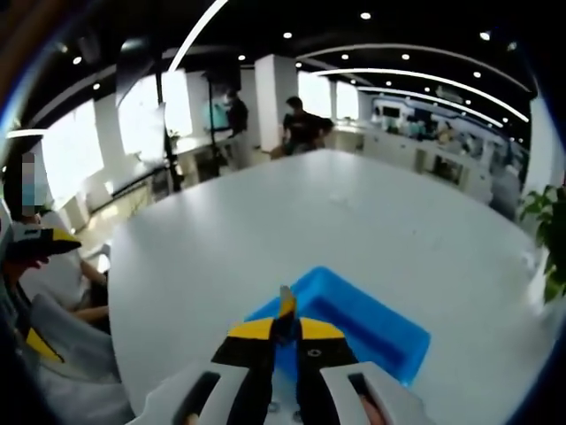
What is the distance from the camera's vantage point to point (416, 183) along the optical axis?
0.611 m

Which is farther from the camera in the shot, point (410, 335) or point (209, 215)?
point (209, 215)

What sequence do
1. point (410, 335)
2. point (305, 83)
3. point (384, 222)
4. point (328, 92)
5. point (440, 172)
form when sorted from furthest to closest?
1. point (328, 92)
2. point (305, 83)
3. point (440, 172)
4. point (384, 222)
5. point (410, 335)

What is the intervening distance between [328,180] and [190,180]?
97.46 inches

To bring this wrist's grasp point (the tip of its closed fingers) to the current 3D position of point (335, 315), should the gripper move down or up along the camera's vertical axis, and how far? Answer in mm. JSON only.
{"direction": "down", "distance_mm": 56}

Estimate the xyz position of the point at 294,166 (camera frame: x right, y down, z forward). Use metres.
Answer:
(0.037, -0.253, 0.777)

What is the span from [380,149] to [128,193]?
4.603 meters

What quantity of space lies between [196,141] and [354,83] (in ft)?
17.135

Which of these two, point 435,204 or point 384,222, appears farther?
point 435,204

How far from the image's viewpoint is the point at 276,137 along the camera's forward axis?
372.1 centimetres

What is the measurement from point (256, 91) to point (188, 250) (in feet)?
15.199

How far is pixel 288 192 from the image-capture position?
21.53 inches

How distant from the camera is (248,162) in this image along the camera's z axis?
97.61 inches

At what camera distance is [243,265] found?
31.3 cm

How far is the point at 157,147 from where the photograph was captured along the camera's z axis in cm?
55.4

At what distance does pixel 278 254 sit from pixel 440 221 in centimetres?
45.3

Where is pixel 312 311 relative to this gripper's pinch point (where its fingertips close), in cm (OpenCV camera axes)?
(3.2, 5.2, 10.4)

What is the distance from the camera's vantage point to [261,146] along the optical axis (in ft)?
13.911

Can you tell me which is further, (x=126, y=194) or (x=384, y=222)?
(x=126, y=194)

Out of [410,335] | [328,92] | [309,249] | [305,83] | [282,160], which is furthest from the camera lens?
[328,92]

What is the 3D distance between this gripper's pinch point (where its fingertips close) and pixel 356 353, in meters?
0.130

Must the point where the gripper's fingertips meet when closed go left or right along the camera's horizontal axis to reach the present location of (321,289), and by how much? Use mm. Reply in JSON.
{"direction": "right", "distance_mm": 44}

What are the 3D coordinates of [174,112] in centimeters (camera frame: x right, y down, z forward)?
(-230.0, -232.9, 288.7)

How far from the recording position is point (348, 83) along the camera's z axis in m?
4.404

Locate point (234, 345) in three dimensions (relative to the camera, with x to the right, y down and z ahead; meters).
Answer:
(-0.022, 0.052, 0.067)

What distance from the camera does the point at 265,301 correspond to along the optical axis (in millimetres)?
252

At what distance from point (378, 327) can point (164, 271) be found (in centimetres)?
36.1
